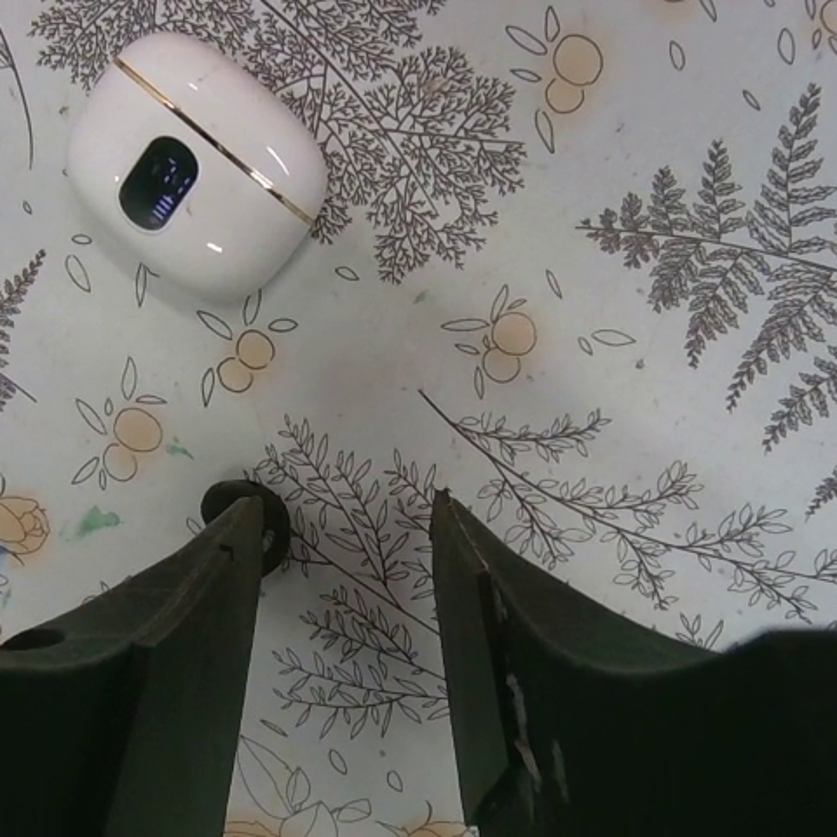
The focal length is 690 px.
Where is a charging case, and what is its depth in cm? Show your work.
Position in the image: (199, 170)
Opposite edges: (94, 87), (295, 247)
Size in pixels = sqrt((295 - 94)^2 + (247 - 87)^2) = 257 px
True size: about 5.2 cm
Depth = focal length * true size / size in pixels = 690 * 5.2 / 257 = 14.0 cm
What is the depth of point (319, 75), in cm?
15.4
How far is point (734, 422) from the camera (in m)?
0.15
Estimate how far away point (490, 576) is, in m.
0.10
